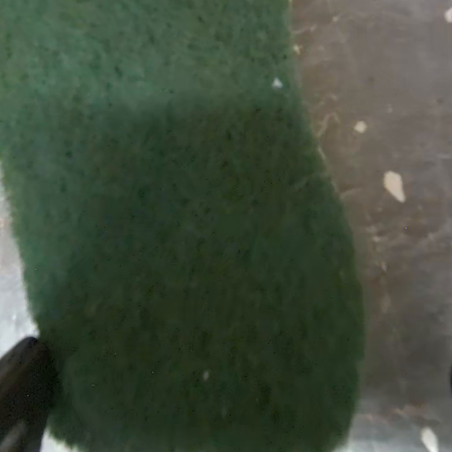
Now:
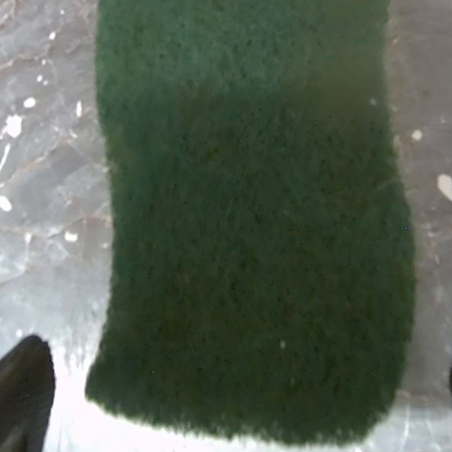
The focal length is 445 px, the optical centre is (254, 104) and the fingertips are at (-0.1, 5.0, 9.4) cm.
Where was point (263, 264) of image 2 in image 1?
[172, 288]
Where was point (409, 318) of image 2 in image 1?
[358, 331]
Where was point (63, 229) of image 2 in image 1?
out of view
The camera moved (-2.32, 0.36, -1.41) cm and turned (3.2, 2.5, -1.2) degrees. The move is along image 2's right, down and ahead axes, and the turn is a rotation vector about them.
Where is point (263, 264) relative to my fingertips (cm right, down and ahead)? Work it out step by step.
Match in image 1: (172, 288)
Lens distortion: small
Corrected for the turn = (172, 288) rotated by (-3.2, -2.5, 1.2) degrees = (145, 318)
Shift in x = 145 - 263 = -118 px
Pixels from centre = 145 - 254 = -109 px
Depth = (focal length · move right - pixels from centre · move ahead) / shift = (445 · (-2.32) - (-109) · (-1.41)) / (-118) = (-1032.4 - 153.69) / (-118) = -1186.09 / (-118) = 10.1 cm
Right of the camera ≈ 0.2 cm
Down from the camera ≈ 3.4 cm
Offset = (right, down, depth) - fingertips = (0.2, 3.4, 10.1) - (-0.1, 5.0, 9.4) = (0.3, -1.6, 0.7) cm
Between the fingers? maybe
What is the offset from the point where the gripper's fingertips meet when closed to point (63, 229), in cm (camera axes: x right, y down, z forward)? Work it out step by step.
Match in image 1: out of view, so can't triangulate
Depth by eye ≈ 12.3 cm
Right of the camera ≈ -5.3 cm
Down from the camera ≈ 3.2 cm
Offset = (right, down, depth) - fingertips = (-5.3, 3.2, 12.3) - (-0.1, 5.0, 9.4) = (-5.2, -1.8, 2.9) cm
Between the fingers? no
